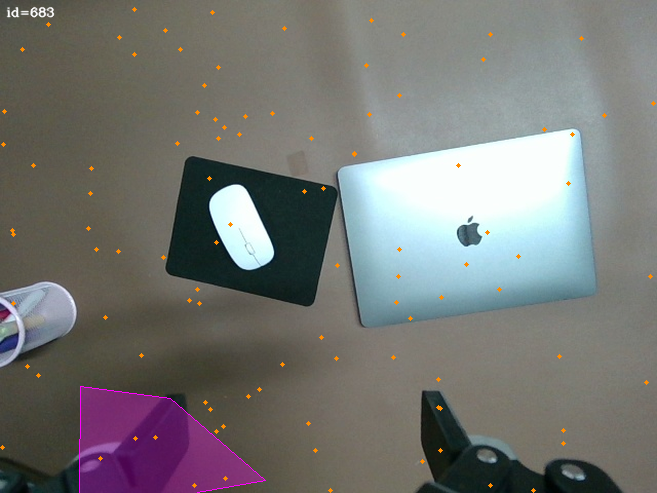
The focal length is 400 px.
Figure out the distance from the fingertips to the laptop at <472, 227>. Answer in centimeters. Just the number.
39.7
